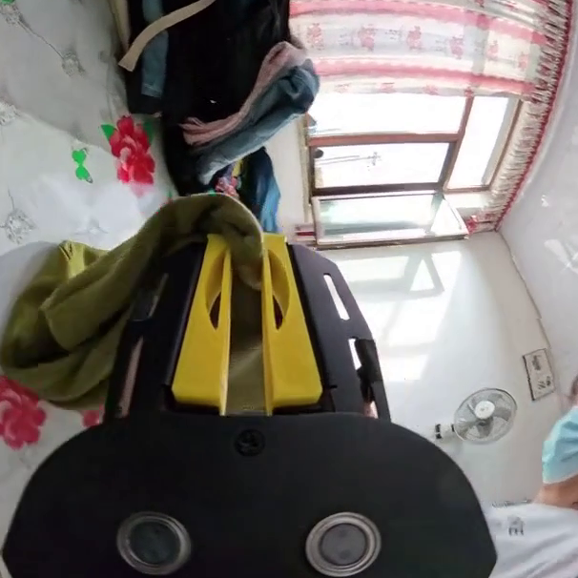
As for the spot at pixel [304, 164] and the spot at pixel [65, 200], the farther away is the spot at pixel [304, 164].
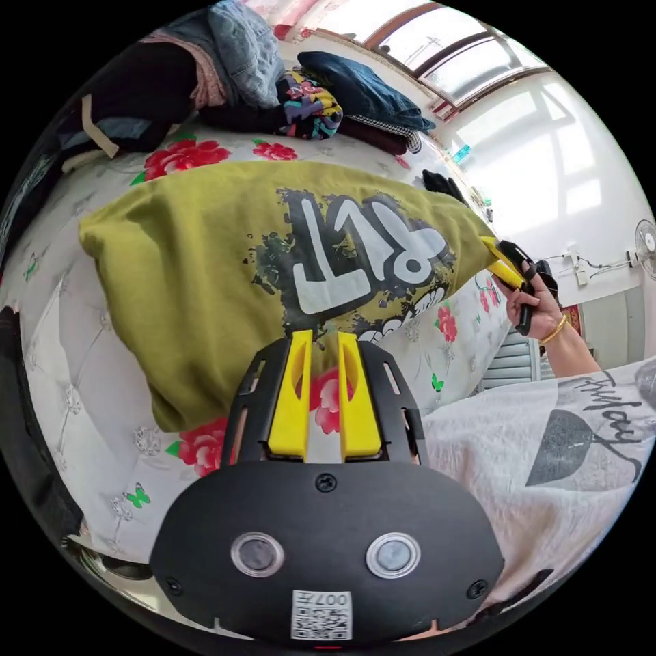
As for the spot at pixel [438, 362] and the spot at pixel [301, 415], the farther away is the spot at pixel [438, 362].
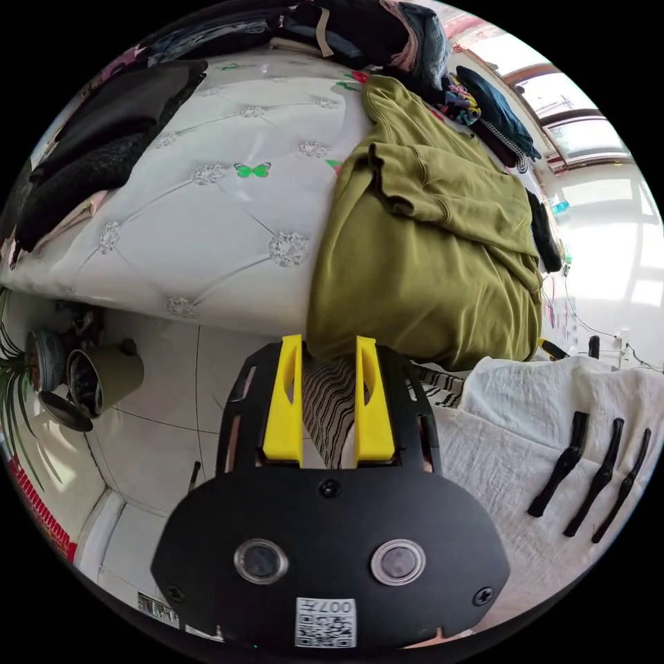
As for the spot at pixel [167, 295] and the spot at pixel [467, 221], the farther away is the spot at pixel [467, 221].
